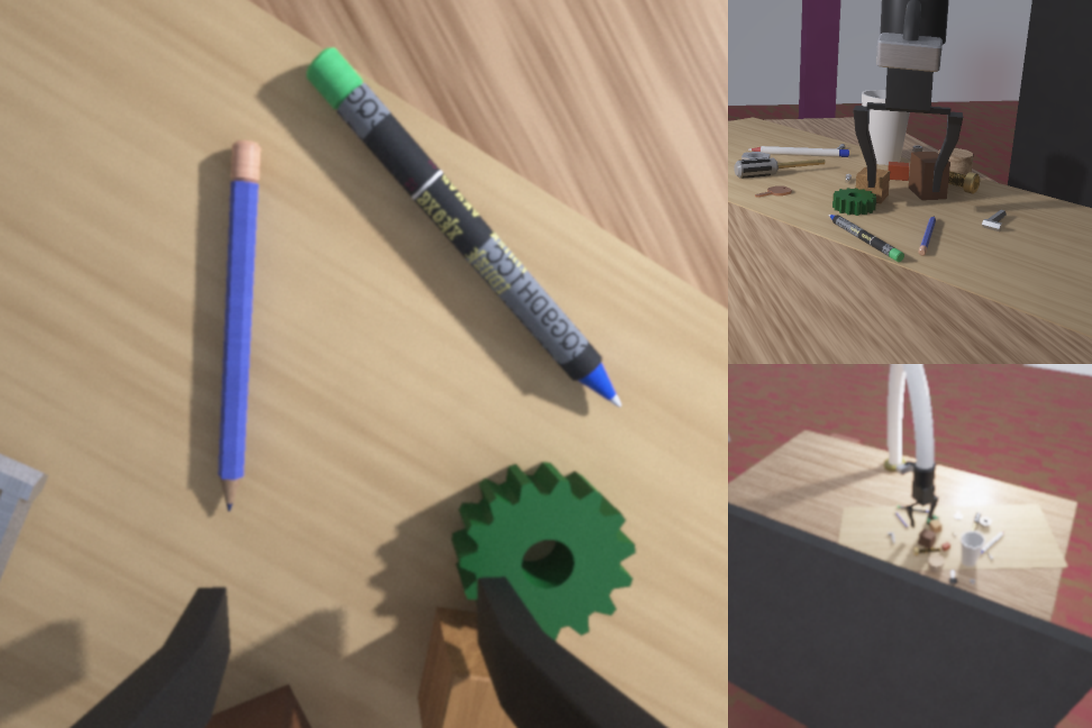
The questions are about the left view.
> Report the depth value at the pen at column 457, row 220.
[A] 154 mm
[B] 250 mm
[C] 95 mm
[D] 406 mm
A
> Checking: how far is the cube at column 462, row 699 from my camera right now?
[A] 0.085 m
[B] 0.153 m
B
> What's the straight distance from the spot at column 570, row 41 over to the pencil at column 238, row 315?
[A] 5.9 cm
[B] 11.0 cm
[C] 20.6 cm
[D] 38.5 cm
B
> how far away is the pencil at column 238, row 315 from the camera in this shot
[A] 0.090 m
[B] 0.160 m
B
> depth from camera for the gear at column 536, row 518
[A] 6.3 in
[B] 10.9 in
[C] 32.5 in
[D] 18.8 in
A
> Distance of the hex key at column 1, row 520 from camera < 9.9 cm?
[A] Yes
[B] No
B
